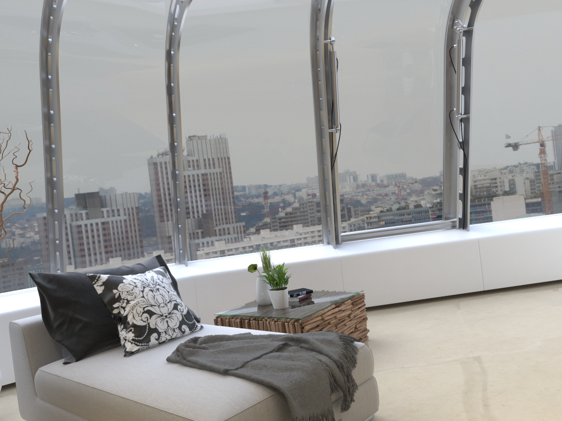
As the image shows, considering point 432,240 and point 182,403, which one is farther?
point 432,240

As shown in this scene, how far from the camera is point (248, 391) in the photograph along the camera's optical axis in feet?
6.98

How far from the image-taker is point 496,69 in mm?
5351

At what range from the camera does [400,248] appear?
206 inches

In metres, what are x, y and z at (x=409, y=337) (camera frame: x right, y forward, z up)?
(1.08, 4.08, -1.07)

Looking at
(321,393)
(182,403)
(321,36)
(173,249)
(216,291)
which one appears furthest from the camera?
(173,249)

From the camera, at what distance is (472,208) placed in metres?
5.78

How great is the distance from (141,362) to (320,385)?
41.7 inches

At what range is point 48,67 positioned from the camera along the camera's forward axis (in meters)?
4.20

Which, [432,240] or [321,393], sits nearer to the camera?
[321,393]

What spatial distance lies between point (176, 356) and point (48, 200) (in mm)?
2597

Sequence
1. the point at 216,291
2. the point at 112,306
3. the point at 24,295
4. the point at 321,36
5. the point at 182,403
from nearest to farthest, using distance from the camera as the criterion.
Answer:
the point at 182,403
the point at 112,306
the point at 24,295
the point at 321,36
the point at 216,291

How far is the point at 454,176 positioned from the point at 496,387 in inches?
119

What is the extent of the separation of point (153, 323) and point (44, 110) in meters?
2.40

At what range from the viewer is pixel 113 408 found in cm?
235

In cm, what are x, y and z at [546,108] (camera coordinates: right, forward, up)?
(303, 555, 116)

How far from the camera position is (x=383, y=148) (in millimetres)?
5443

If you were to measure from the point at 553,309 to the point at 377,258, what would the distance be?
169 cm

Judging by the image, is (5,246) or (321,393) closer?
(321,393)

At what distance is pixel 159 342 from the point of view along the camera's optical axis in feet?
10.0

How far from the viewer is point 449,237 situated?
17.7ft

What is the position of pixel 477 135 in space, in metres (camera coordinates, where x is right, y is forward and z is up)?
(2.23, 5.53, 0.85)

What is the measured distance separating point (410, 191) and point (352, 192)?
69 cm
